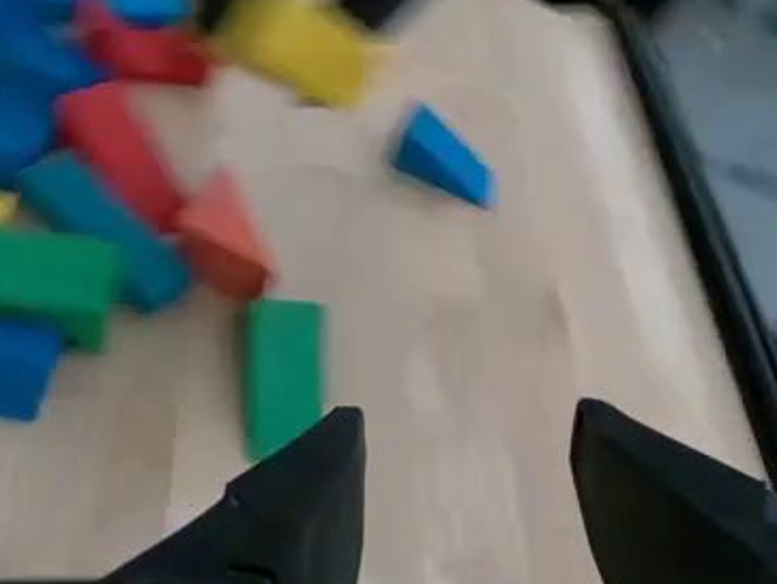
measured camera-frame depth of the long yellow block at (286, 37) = 147 mm
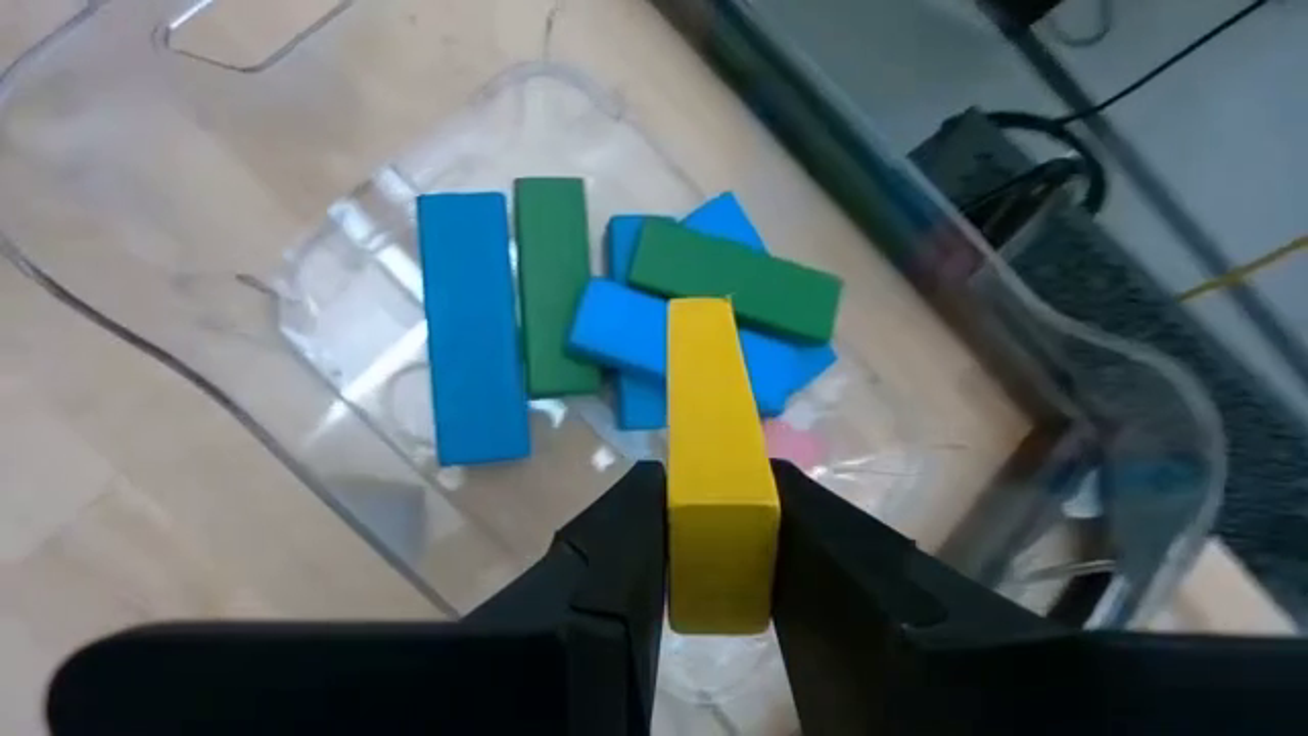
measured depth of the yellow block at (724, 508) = 87 mm
